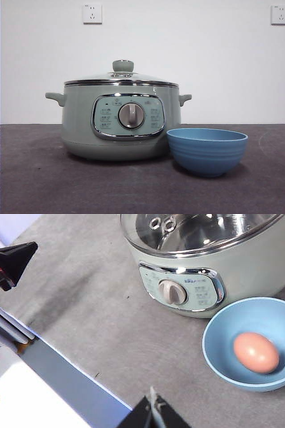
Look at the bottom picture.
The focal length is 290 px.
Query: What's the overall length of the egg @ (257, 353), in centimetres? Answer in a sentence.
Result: It comes to about 5.9 centimetres.
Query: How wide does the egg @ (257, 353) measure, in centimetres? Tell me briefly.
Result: Approximately 4.2 centimetres.
